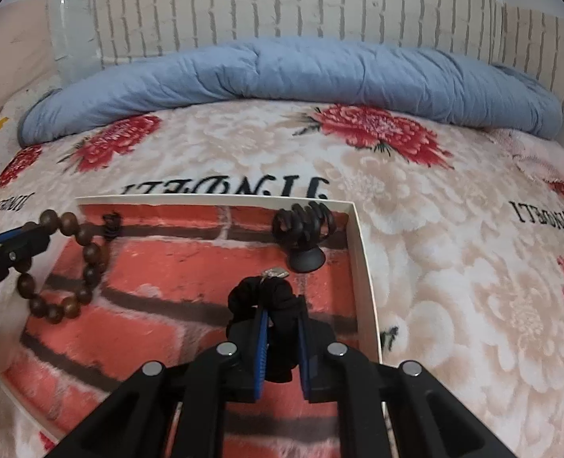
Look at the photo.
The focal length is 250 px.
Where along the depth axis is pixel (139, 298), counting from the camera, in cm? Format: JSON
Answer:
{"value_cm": 17.6}
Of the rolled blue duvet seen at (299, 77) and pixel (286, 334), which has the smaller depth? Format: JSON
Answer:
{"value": "pixel (286, 334)"}
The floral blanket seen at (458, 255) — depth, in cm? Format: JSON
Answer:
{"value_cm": 19.8}
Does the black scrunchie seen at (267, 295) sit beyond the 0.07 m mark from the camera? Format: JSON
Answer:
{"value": true}
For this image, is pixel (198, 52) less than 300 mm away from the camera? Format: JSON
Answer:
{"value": false}
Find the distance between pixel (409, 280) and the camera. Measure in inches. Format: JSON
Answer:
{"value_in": 7.4}
